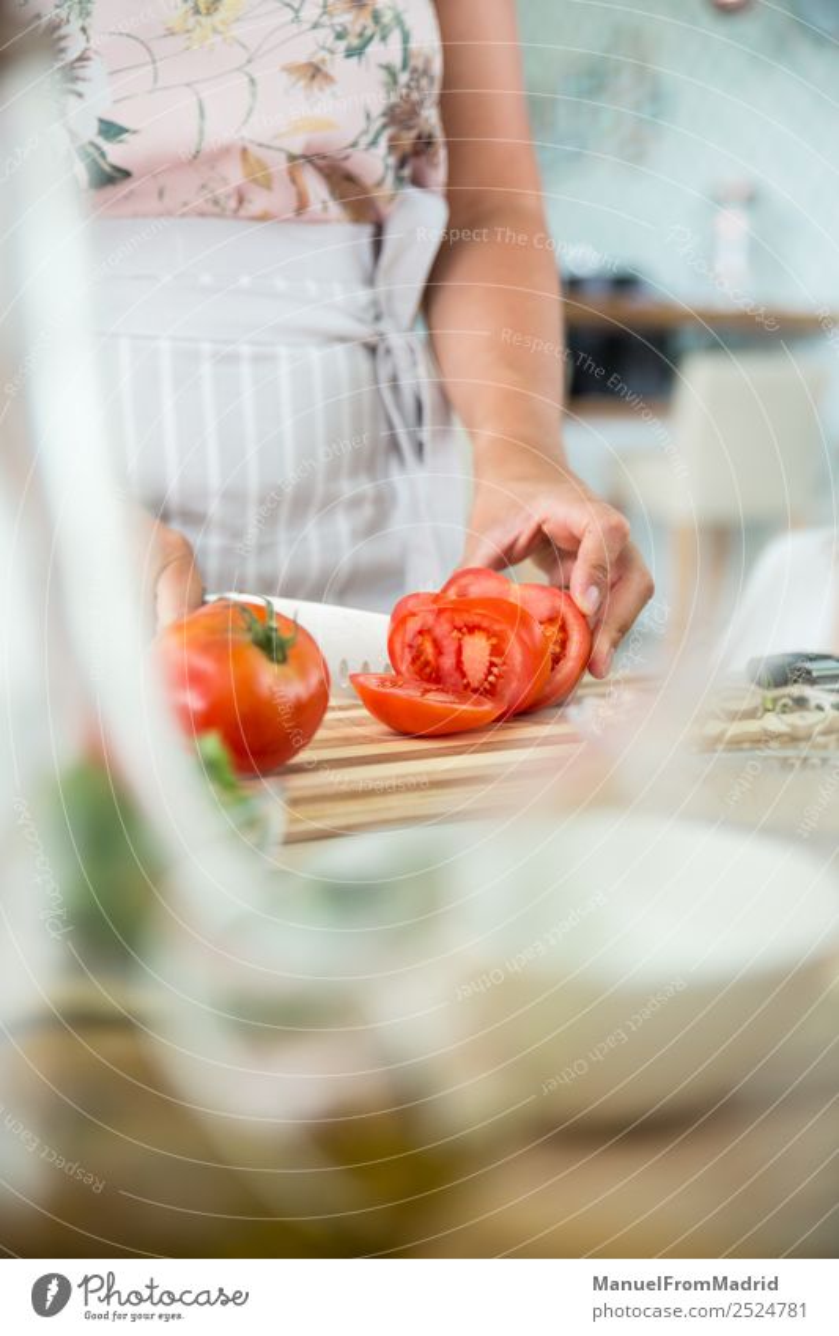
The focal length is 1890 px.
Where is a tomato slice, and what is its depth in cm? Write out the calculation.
Position in the image: (474, 650)
Endpoints: (391, 631), (550, 666)
Apparent size = sqrt((550 - 391)**2 + (666 - 631)**2) = 163 px
Actual size ~ 8.4 cm
Distance = focal length * actual size / apparent size = 1890 * 8.4 / 163 = 97.4 cm
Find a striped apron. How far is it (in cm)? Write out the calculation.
Position in the image: (285, 397)
Endpoints: (175, 221), (402, 592)
Apparent size = sqrt((402 - 175)**2 + (592 - 221)**2) = 435 px
Actual size ~ 23.5 cm
Distance = focal length * actual size / apparent size = 1890 * 23.5 / 435 = 102.1 cm
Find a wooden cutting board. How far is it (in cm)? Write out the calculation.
Position in the image: (416, 773)
Endpoints: (284, 792), (576, 751)
Apparent size = sqrt((576 - 284)**2 + (792 - 751)**2) = 295 px
Actual size ~ 14.4 cm
Distance = focal length * actual size / apparent size = 1890 * 14.4 / 295 = 92.3 cm
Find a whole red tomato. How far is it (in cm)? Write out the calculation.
Position in the image: (246, 680)
Endpoints: (183, 619), (307, 745)
Apparent size = sqrt((307 - 183)**2 + (745 - 619)**2) = 177 px
Actual size ~ 8.5 cm
Distance = focal length * actual size / apparent size = 1890 * 8.5 / 177 = 90.8 cm
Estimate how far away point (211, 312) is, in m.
0.998
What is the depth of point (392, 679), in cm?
96.4
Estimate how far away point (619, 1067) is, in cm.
85.8
